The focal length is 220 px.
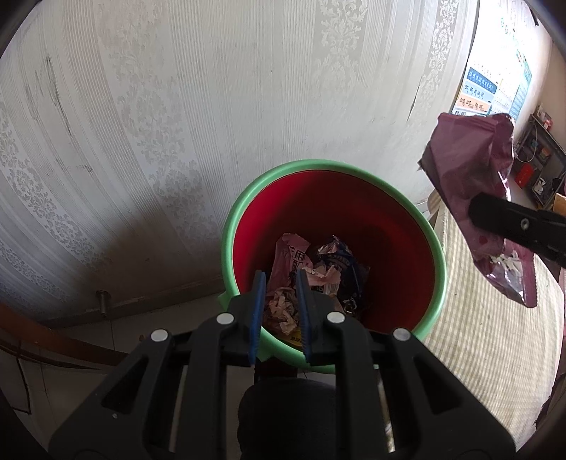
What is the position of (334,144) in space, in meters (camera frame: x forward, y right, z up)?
(0.376, 0.098, 0.143)

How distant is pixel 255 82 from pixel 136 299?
652 millimetres

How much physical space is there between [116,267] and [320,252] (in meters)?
0.455

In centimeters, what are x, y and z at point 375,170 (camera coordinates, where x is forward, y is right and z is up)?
(48.7, 22.9, 12.8)

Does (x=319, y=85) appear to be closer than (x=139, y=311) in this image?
Yes

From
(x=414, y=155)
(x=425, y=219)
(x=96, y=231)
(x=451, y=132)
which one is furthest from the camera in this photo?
(x=414, y=155)

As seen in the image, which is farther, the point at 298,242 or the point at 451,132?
the point at 298,242

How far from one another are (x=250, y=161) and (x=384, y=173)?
36.6 cm

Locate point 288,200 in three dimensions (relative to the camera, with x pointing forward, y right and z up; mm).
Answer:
(303, 10, 30)

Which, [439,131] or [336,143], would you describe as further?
[336,143]

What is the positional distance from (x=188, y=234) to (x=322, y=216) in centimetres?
26.4

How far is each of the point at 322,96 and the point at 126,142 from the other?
28.9 centimetres

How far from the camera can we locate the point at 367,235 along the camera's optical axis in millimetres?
331

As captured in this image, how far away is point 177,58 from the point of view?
0.568 ft

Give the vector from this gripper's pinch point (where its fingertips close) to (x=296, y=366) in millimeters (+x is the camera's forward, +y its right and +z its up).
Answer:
(20, 13, -84)

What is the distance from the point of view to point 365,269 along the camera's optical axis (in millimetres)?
355

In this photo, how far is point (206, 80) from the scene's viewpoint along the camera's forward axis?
211 millimetres

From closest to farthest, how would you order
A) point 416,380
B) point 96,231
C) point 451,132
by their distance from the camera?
point 416,380
point 451,132
point 96,231

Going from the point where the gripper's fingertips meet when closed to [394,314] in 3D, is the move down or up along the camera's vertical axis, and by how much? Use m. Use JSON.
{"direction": "down", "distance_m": 0.085}

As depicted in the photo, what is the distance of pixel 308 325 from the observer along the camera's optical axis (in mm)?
76

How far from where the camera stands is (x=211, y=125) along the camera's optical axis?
0.264 metres

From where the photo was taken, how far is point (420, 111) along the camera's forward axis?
37.6 centimetres

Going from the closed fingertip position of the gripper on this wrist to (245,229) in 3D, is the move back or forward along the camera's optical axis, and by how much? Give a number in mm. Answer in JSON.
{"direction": "forward", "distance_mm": 122}

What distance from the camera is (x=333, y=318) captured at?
2.99 inches

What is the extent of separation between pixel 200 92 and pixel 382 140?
0.372 metres

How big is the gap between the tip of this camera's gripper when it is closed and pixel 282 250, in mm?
228

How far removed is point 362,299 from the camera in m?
0.321
